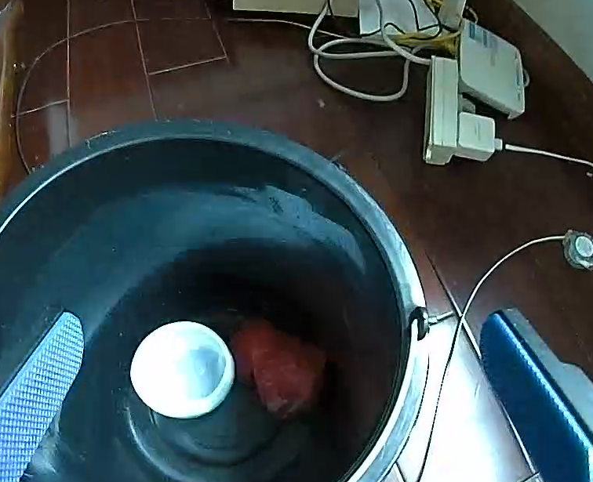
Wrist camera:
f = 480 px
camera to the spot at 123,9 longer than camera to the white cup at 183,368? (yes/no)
Yes.

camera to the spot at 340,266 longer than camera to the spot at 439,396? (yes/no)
No.

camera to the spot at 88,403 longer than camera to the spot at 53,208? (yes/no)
Yes.

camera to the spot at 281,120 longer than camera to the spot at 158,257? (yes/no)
Yes.

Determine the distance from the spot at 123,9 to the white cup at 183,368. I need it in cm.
61.3 centimetres

